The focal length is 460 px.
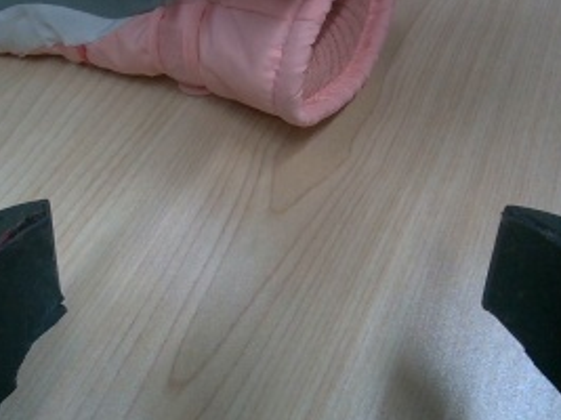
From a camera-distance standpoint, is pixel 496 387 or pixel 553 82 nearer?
pixel 496 387

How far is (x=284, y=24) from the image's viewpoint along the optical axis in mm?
135

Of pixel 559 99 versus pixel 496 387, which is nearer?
pixel 496 387

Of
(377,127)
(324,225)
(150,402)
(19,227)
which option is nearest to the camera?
(19,227)

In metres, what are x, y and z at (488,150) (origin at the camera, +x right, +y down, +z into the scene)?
(0.067, -0.020, 0.156)

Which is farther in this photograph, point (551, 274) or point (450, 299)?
point (450, 299)

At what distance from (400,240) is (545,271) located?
0.057m

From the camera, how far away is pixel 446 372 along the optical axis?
11.7cm

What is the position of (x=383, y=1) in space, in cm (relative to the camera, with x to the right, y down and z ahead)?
(3.5, -7.3, 16.2)

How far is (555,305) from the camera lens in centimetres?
8.1

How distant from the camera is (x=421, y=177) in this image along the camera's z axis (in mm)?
151

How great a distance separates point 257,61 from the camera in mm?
139

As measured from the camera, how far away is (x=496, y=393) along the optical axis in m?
0.114

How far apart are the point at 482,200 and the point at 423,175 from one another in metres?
0.018

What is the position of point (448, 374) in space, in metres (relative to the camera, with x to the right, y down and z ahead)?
(0.041, 0.040, 0.116)

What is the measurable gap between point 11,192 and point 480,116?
0.544 ft

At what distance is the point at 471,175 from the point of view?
0.494 feet

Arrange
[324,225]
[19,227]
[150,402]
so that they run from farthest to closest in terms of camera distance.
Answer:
1. [324,225]
2. [150,402]
3. [19,227]

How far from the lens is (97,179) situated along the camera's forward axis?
154mm

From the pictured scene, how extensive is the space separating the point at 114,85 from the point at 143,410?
0.425 feet

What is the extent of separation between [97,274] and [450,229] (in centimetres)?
10.6

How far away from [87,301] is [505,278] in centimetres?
10.6

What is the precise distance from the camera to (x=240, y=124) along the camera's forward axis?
166 millimetres
